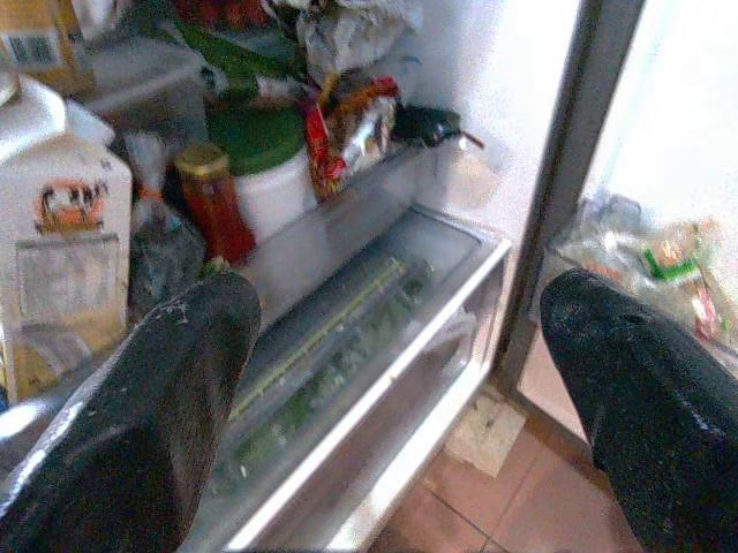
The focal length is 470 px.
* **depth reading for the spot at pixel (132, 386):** 61 millimeters
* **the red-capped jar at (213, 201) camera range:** 355 millimeters
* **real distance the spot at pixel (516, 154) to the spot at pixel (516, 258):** 144 millimeters
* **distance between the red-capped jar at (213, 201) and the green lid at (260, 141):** 70 millimeters
